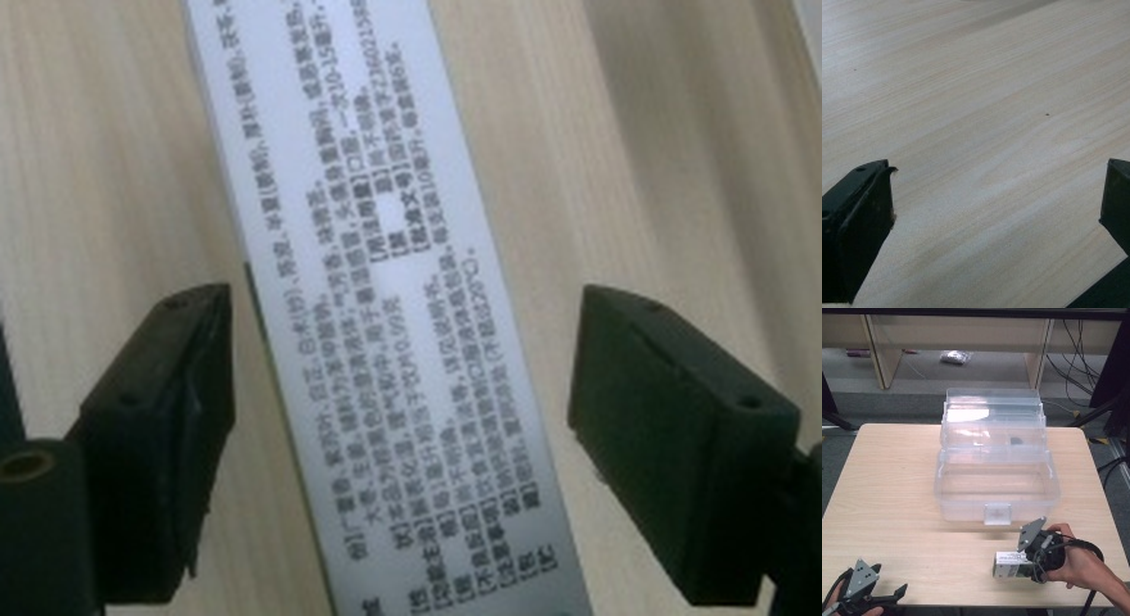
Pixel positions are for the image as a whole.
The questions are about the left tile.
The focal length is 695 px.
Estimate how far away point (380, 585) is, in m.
0.073
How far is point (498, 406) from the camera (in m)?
0.075
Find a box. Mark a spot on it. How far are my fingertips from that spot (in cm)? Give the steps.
Where the fingertips would meet: pixel (394, 327), depth ≈ 11.2 cm
Box: pixel (364, 272), depth ≈ 7.5 cm
Ahead = object depth − fingertip depth = 7.5 − 11.2 = -3.7 cm
Right of the fingertips ≈ -0.6 cm
Down from the fingertips ≈ -0.8 cm
Straight-line distance = √(ahead² + right² + down²) = √((-3.7)² + (-0.6)² + (-0.8)²) = 3.8 cm
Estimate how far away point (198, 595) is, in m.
0.159
